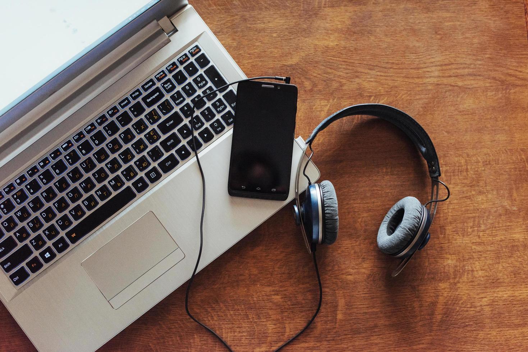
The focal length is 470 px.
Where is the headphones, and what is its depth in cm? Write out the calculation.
Position in the image: (398, 218)
Edges: (297, 224), (439, 164)
Size in the image = sqrt((439 - 297)^2 + (224 - 164)^2) = 154 px
Actual size ≈ 18.1 cm
Depth = focal length * actual size / size in the image = 470 * 18.1 / 154 = 55.2 cm
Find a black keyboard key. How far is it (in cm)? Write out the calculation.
Position in the image: (101, 214)
Edges: (68, 239), (132, 190)
Size in the image = sqrt((132 - 68)^2 + (239 - 190)^2) = 81 px
Actual size ≈ 9.3 cm
Depth = focal length * actual size / size in the image = 470 * 9.3 / 81 = 54.0 cm
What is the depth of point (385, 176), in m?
0.59
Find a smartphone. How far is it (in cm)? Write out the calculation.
Position in the image: (262, 141)
Edges: (258, 198), (267, 83)
Size in the image = sqrt((267 - 258)^2 + (198 - 83)^2) = 115 px
Actual size ≈ 13.6 cm
Depth = focal length * actual size / size in the image = 470 * 13.6 / 115 = 55.6 cm
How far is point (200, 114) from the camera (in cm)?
54.1
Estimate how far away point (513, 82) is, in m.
0.61
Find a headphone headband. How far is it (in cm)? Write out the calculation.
Position in the image: (395, 121)
Edges: (337, 111), (435, 150)
Size in the image = sqrt((435 - 337)^2 + (150 - 111)^2) = 105 px
Actual size ≈ 12.9 cm
Depth = focal length * actual size / size in the image = 470 * 12.9 / 105 = 57.7 cm
